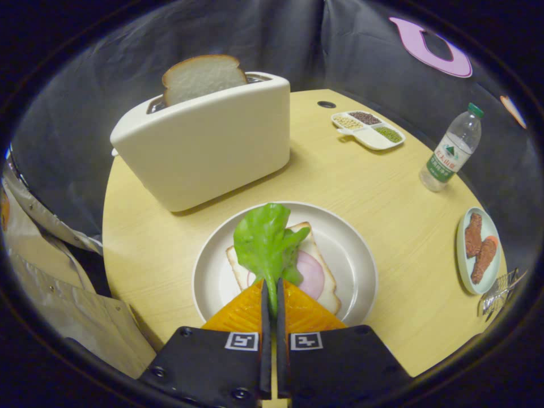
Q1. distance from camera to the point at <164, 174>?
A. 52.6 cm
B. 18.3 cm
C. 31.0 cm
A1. B

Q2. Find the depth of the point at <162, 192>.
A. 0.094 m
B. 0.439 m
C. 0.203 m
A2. C

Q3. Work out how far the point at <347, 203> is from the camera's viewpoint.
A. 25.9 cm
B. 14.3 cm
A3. A

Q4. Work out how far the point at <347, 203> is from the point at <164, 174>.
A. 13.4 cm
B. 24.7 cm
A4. B

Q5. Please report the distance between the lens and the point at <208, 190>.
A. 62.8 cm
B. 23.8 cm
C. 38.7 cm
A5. B

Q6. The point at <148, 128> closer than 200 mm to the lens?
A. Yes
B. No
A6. A

